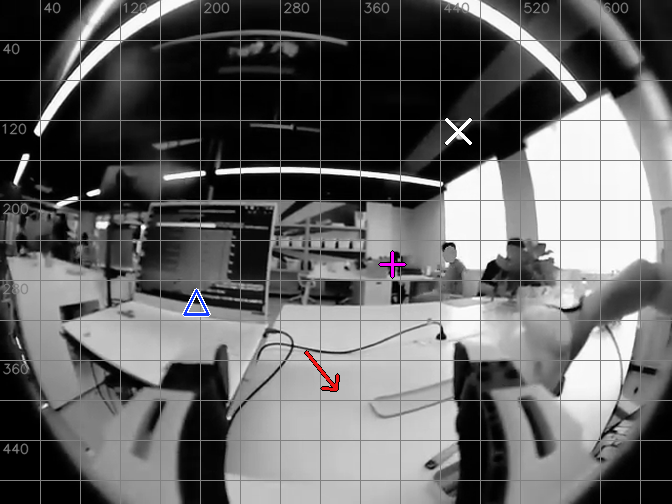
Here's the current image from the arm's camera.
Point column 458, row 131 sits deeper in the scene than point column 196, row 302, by 6.1 ft.
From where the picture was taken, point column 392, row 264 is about 10.9 ft away.
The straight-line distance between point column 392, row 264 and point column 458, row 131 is 7.1 ft.
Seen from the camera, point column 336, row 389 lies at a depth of 1.2 ft.
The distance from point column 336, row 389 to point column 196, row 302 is 1.1 ft.
